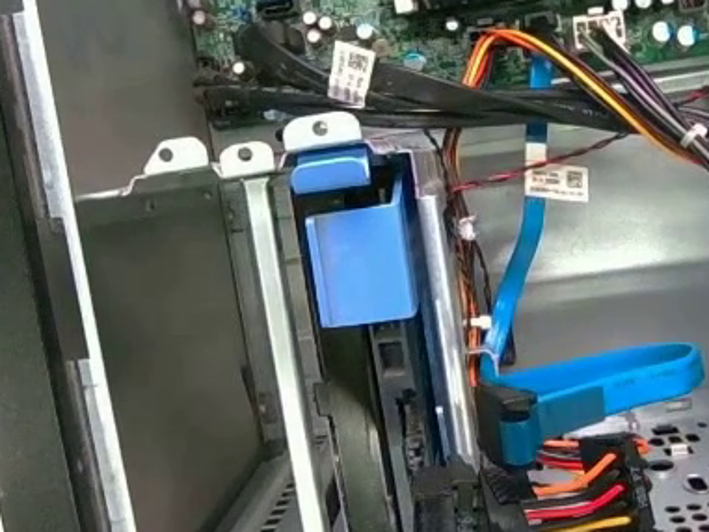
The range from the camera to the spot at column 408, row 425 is 18 cm.
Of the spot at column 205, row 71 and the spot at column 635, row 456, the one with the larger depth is the spot at column 205, row 71.
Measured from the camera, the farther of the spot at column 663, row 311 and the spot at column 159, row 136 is the spot at column 663, row 311.
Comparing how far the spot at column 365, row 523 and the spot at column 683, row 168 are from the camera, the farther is the spot at column 683, row 168.
